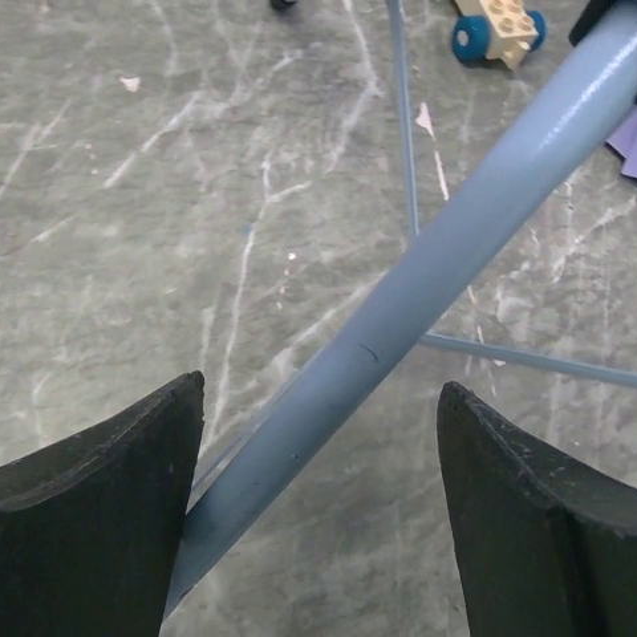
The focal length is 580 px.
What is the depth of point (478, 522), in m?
0.105
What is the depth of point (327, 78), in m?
0.358
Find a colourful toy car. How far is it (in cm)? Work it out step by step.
Location: (500, 29)
Edge pixels: (451, 35), (544, 35)
Apparent size = 544 - 451 = 93 px
Actual size ≈ 6.2 cm
Distance = focal length * actual size / apparent size = 580 * 6.2 / 93 = 38.7 cm
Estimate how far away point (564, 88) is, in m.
0.101
